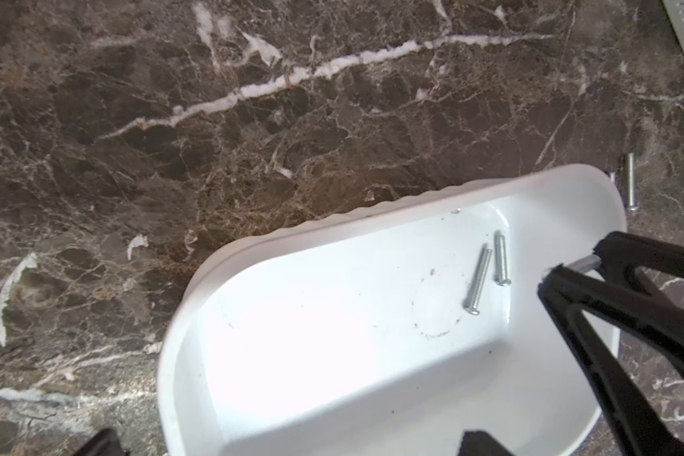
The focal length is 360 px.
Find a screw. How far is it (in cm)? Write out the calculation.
Location: (488, 251)
Edges: (470, 313), (485, 244)
Span in pixels = sqrt((485 - 470)**2 + (313 - 244)**2) = 71 px
Real span ~ 4.6 cm
Depth = focal length * real span / span in pixels = 360 * 4.6 / 71 = 23.3 cm
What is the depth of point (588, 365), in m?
0.13
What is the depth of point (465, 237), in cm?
24.0
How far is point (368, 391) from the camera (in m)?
0.24
